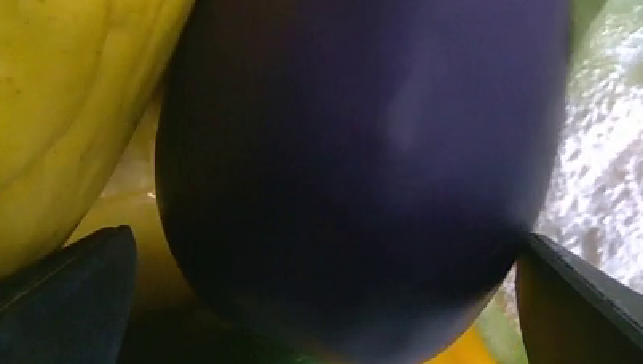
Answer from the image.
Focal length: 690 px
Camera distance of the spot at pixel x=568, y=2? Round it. 0.12 m.
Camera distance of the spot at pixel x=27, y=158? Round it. 0.10 m.
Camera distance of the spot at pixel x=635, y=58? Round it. 0.15 m.
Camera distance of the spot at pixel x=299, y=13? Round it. 0.11 m.
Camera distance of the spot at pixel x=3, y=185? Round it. 0.11 m.
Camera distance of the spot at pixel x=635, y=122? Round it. 0.14 m.
